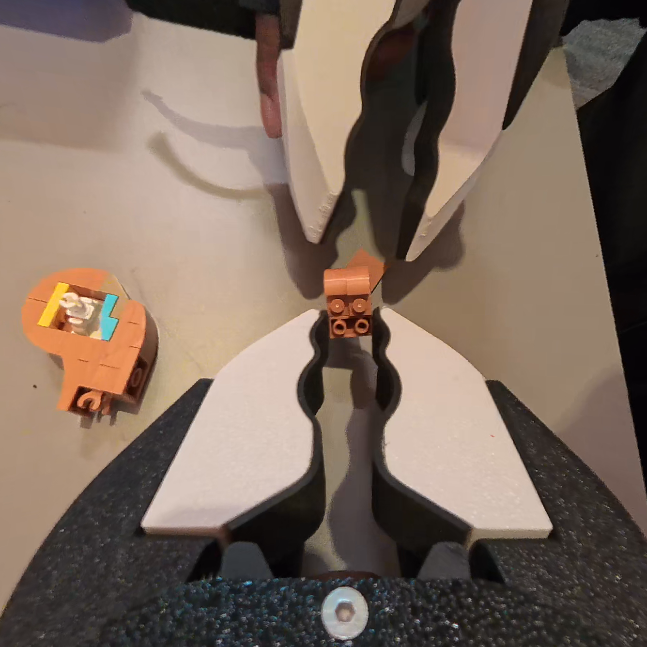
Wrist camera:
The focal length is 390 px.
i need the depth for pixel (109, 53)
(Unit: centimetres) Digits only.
19.8

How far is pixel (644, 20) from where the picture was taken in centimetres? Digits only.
28.6

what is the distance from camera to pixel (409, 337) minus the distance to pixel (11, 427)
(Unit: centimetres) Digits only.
-2.6

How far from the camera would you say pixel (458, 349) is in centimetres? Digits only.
17.6

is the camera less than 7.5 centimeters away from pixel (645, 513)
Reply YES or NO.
NO

